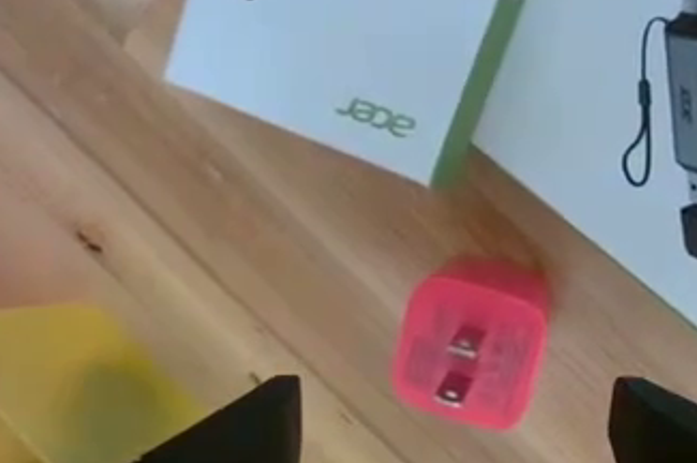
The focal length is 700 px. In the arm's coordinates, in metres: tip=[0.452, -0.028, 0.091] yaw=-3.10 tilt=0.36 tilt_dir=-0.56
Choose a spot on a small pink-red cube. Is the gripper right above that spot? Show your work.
Small pink-red cube: at (468, 344)
Spot straight below the gripper: (513, 338)
Error right in the image ≈ -0.010 m
Error up in the image ≈ -0.002 m
Image right, in the arm's axes = (cos(yaw), sin(yaw)) = (cos(-3.10), sin(-3.10)) = (-0.999, -0.042)
Image up, in the arm's axes = (-sin(yaw), cos(yaw)) = (0.042, -0.999)
Move = error right · image right + error up · image up = -0.010 · (-0.999, -0.042) + (-0.002) · (0.042, -0.999) = (0.010, 0.002) m
Target = tip + move = (0.452, -0.028) + (0.010, 0.002) = (0.462, -0.026) m
Distance to move = √(0.010² + 0.002²) = 0.010 m
Lined up (within 0.02 m)? 0.010 < 0.02, so yes
